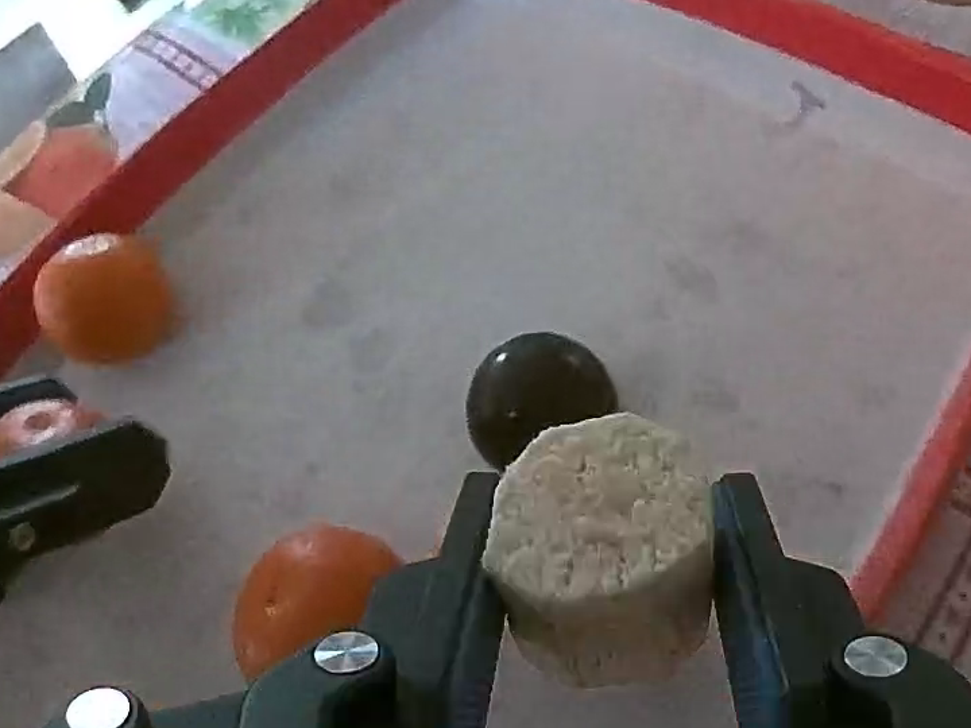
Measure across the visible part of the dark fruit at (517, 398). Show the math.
True span ≈ 2.7 cm
Endpoints: (467, 425), (597, 357)
Apparent span = √((597 − 467)² + (425 − 357)²) = 147 px
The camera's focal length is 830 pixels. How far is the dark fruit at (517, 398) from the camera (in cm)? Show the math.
Distance from the camera = focal length × true span / apparent span = 830 × 2.7 / 147 = 15.2 cm
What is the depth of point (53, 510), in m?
0.114
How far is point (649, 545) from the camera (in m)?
0.096
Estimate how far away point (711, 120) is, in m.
0.214
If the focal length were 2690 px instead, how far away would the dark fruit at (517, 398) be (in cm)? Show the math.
Distance from the camera = focal length × true span / apparent span = 2690 × 2.7 / 147 = 49.4 cm
